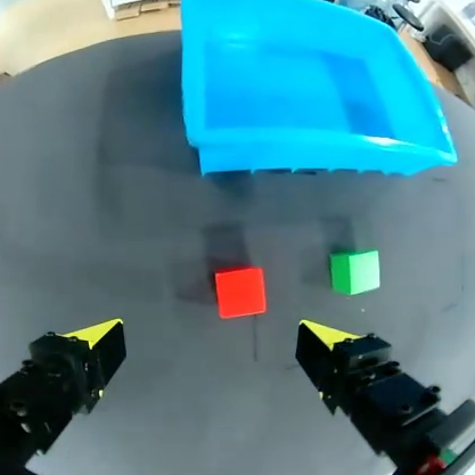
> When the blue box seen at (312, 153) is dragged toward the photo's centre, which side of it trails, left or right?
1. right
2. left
1. right
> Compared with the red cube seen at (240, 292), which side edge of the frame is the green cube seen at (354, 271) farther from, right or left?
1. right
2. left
2. left
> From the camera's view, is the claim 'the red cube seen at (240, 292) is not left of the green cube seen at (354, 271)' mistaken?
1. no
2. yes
2. yes
